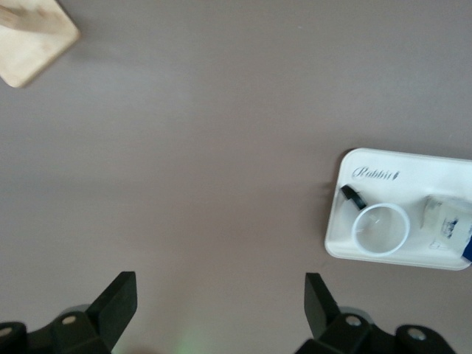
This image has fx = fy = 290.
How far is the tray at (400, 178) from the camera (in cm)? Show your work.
True size ≈ 22.6 cm
Edge pixels: (396, 263), (408, 153)
Size in the image = √((408 - 396)² + (263 - 153)²) = 111 px
Depth = focal length · true size / size in the image = 290 · 22.6 / 111 = 59.0 cm
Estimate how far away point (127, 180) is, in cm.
55.0
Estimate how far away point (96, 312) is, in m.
0.12
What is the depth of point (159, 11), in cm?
48.0
